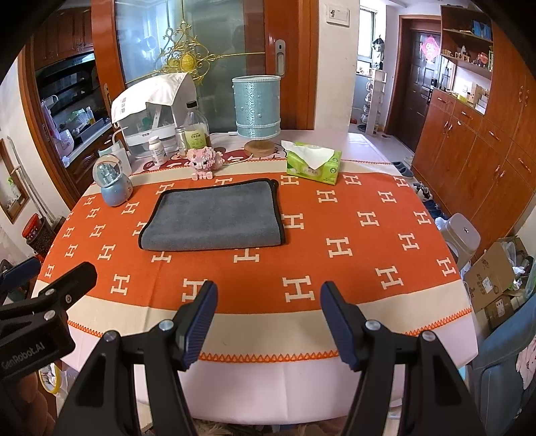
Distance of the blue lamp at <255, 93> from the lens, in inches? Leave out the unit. 18
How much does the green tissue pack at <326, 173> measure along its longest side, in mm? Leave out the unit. 132
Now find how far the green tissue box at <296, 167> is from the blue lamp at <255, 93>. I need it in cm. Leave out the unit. 23
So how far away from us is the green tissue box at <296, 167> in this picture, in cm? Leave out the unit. 50
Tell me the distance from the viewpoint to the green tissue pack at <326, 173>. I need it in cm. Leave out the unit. 48
